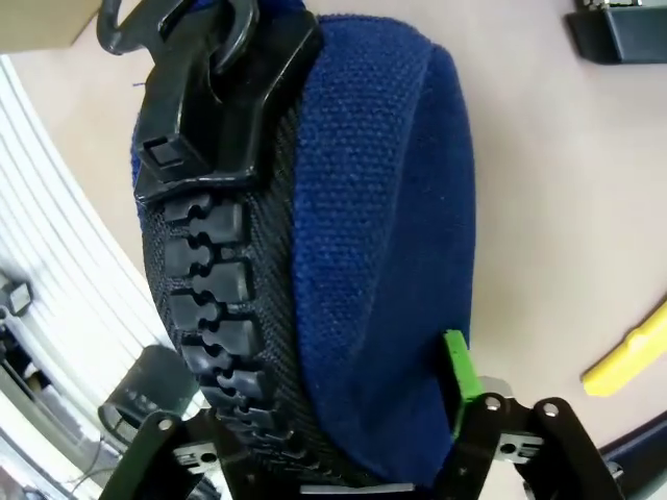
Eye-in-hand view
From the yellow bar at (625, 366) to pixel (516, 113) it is 13.0 centimetres.
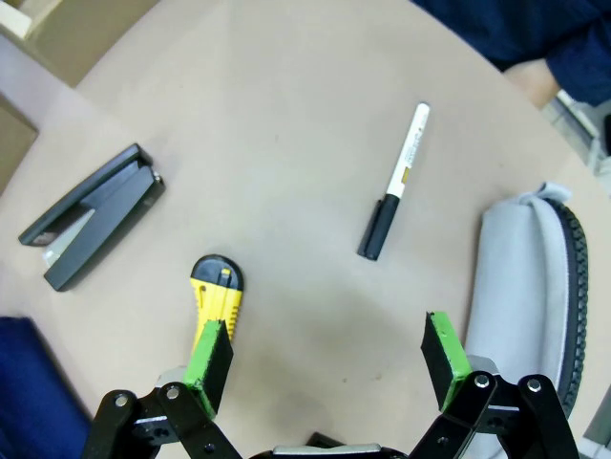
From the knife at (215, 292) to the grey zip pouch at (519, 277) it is 21.0 centimetres.
